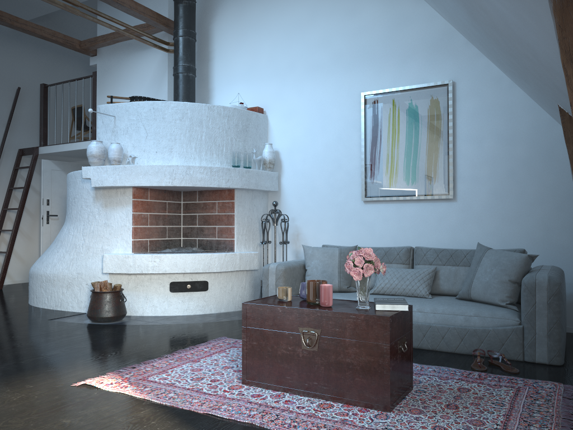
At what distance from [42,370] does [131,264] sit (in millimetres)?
1990

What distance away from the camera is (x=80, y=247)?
5.57 metres

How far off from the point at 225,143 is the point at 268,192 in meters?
0.84

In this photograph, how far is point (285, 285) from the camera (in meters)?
4.46

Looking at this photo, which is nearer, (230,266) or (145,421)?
(145,421)

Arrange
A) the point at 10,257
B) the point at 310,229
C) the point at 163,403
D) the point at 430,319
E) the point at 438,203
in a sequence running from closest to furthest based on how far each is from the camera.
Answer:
the point at 163,403 → the point at 430,319 → the point at 438,203 → the point at 310,229 → the point at 10,257

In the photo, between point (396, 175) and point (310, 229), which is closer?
point (396, 175)

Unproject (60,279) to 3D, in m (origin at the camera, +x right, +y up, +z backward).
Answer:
(-2.56, -0.73, -5.61)

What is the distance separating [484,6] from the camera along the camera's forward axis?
308cm

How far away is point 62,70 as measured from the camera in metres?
9.03

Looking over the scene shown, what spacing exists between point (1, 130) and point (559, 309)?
823 centimetres

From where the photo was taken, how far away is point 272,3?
6.07m

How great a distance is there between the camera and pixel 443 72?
5.04m

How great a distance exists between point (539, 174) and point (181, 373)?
3601 mm

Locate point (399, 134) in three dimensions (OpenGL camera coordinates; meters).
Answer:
(1.19, 0.85, -5.22)

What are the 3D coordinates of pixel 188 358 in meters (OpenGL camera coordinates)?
(-0.71, -1.03, -3.57)

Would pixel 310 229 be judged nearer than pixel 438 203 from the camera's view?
No

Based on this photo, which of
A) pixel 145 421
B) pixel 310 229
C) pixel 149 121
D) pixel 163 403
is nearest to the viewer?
pixel 145 421

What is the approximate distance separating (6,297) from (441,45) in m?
6.20

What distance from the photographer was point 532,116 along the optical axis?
4.62m

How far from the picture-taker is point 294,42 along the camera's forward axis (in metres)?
5.91

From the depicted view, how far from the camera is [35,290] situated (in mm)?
5875

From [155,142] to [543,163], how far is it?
153 inches
